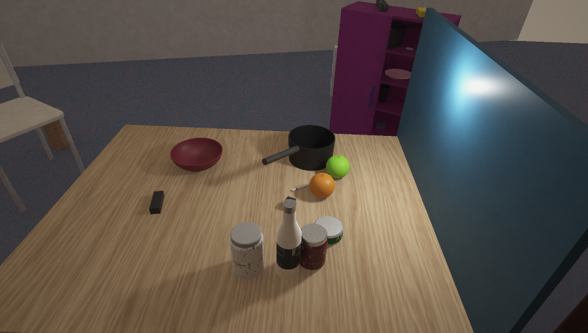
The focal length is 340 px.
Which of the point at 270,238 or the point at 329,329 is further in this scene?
the point at 270,238

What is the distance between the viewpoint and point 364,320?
2.587ft

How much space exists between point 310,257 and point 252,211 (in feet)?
0.915

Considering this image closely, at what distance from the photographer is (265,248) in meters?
0.949

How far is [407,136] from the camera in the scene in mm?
1318

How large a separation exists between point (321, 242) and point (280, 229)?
11.6 cm

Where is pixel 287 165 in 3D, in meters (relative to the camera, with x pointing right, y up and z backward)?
(-0.024, 0.004, -1.266)

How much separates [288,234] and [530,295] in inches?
18.33

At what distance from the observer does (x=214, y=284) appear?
2.797 ft

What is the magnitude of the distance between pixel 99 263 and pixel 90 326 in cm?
17.6

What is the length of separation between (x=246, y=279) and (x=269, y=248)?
11.8 cm

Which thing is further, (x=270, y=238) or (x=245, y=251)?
(x=270, y=238)

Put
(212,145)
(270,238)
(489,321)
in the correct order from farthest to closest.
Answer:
1. (212,145)
2. (270,238)
3. (489,321)

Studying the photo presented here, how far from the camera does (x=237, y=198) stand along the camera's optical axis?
1.111 meters

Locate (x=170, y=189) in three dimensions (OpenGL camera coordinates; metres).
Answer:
(-0.407, -0.075, -1.141)

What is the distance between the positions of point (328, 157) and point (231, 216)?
41.0 centimetres

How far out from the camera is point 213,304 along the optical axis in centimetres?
81.0

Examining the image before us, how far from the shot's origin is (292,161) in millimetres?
1261

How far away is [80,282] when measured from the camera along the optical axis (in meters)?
0.847

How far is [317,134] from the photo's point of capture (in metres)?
1.337

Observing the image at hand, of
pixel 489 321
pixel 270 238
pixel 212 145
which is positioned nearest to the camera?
pixel 489 321

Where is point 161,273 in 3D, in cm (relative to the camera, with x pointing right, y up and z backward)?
(-33.5, -27.2, -87.4)
